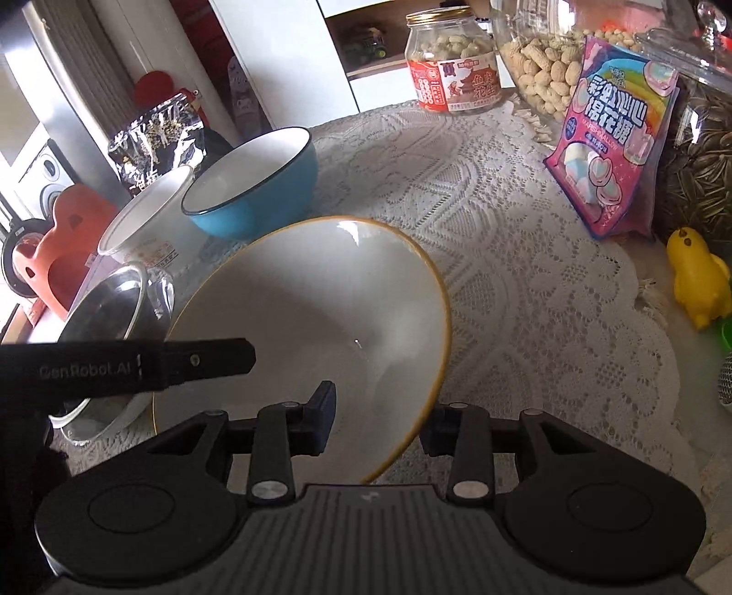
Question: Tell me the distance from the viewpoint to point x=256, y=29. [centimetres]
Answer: 108.7 cm

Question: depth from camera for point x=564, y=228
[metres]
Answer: 0.215 m

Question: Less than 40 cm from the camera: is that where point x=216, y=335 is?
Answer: yes

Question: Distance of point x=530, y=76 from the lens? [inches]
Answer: 11.1 in

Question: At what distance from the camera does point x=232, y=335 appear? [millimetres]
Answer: 172 mm

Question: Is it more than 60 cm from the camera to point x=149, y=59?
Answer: yes

